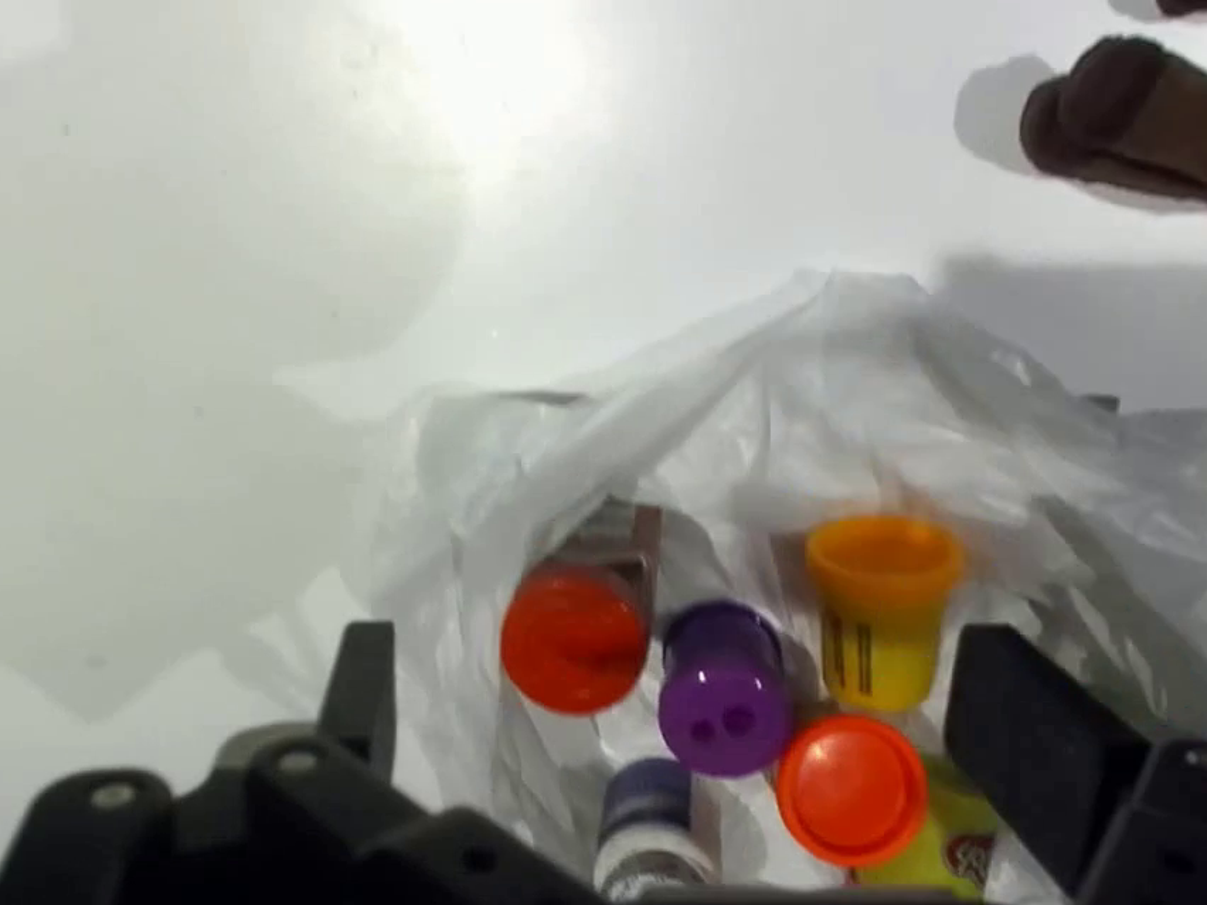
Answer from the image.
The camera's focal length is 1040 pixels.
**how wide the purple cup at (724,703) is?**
About 4.1 centimeters

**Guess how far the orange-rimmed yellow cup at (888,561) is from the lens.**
About 35.7 centimeters

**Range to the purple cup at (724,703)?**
About 35.5 centimeters

